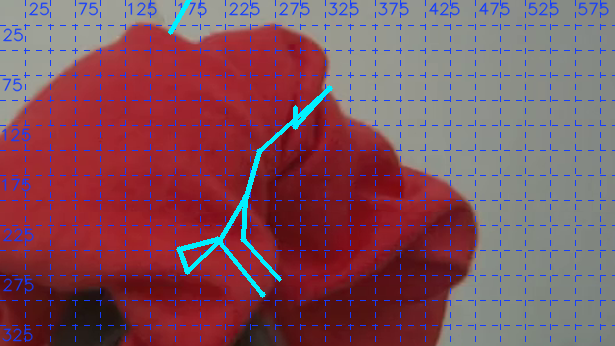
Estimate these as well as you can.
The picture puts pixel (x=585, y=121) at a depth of 24.1 inches.
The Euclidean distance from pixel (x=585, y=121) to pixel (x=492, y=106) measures 4.0 inches.
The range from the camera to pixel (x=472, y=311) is 22.1 inches.
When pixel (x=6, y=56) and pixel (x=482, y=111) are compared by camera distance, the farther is pixel (x=482, y=111).
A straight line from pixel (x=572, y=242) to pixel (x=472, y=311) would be 4.8 inches long.
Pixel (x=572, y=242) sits 23.7 inches from the camera.
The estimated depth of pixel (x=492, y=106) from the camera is 22.6 inches.
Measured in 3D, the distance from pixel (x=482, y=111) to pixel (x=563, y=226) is 5.2 inches.
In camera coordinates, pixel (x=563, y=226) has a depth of 23.5 inches.
